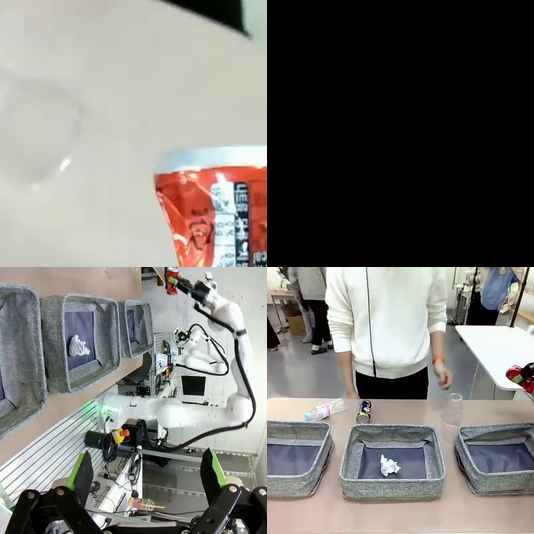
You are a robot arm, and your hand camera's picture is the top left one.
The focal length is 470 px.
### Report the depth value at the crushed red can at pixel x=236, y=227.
12.3cm.

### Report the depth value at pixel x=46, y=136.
39.0cm.

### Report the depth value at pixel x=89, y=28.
40.4cm.

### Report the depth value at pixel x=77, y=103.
39.0cm.

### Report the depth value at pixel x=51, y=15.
42.1cm.

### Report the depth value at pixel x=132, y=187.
36.0cm.

